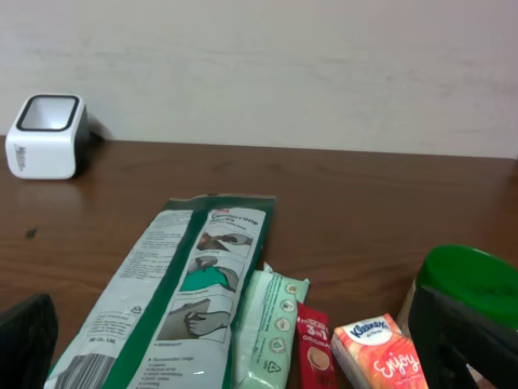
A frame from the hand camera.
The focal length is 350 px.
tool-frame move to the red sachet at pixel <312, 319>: 7.0 cm right / 14.3 cm down / 14.8 cm forward
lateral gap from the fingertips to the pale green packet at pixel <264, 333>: 2.8 cm right
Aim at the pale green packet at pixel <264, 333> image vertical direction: down
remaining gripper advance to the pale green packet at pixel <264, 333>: 12.6 cm
